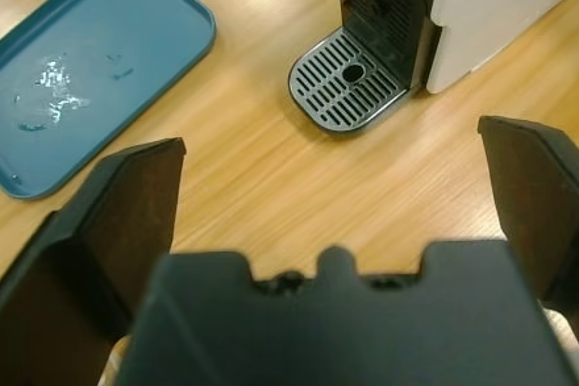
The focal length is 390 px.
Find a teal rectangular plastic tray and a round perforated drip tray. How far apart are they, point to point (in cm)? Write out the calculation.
Teal rectangular plastic tray: at (66, 81), depth ≈ 36.6 cm
Round perforated drip tray: at (344, 88), depth ≈ 31.8 cm
Gap in the image plane ≈ 26.0 cm
Depth gap = 36.6 - 31.8 = 4.8 cm
Total distance = sqrt(gap in the image plane^2 + depth gap^2) = sqrt(26.0^2 + 4.8^2) = 26.4 cm
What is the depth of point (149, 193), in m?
0.098
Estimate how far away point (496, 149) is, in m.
0.112
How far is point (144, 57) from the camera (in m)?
0.368
